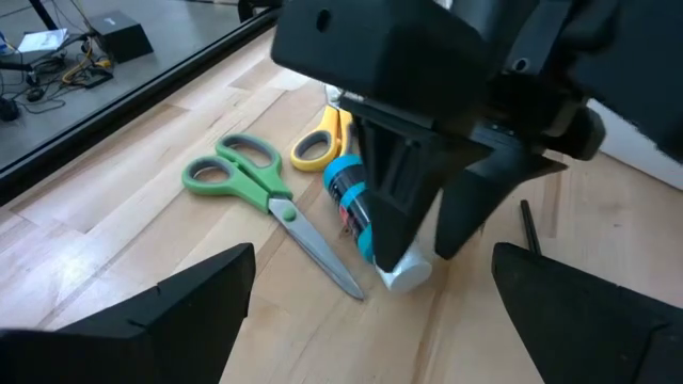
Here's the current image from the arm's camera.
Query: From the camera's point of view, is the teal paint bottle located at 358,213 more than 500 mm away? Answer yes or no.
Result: no
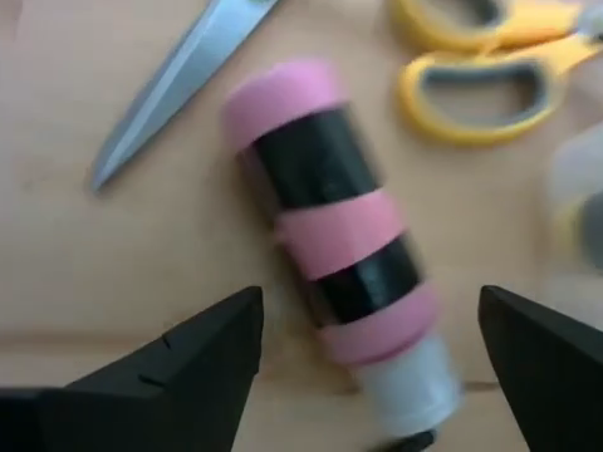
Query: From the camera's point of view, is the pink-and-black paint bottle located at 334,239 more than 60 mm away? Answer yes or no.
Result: yes
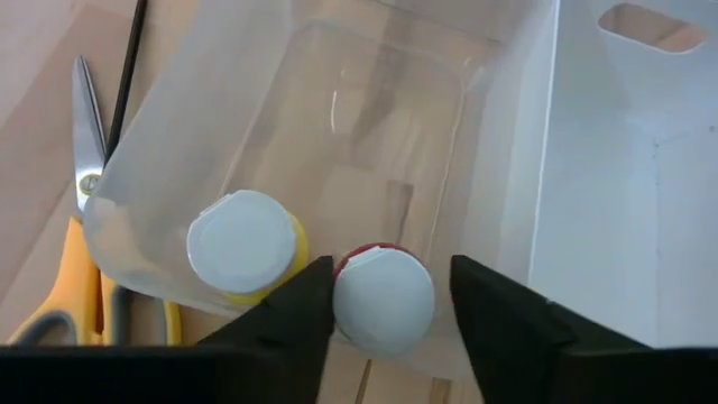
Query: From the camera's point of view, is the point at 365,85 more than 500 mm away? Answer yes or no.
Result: no
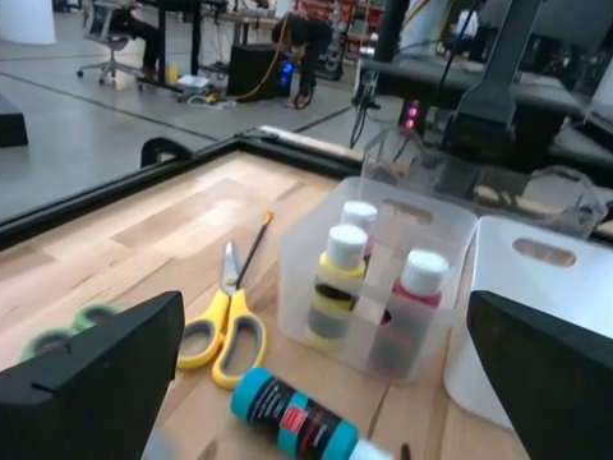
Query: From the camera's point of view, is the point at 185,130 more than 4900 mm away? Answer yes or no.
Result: no
